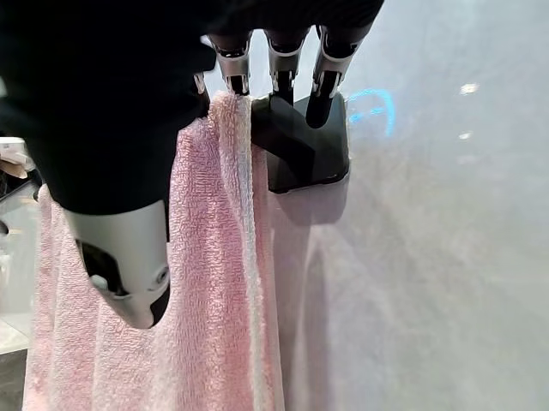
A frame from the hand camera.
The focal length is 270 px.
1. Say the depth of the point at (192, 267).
About 0.141 m from the camera.
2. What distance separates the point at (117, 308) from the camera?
Roughly 0.075 m.
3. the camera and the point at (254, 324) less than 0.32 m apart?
yes
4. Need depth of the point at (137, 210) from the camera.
About 0.059 m from the camera.
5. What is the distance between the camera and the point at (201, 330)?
Roughly 0.140 m.
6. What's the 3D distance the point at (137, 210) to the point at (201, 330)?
They're about 0.101 m apart.
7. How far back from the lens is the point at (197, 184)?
Approximately 0.140 m.
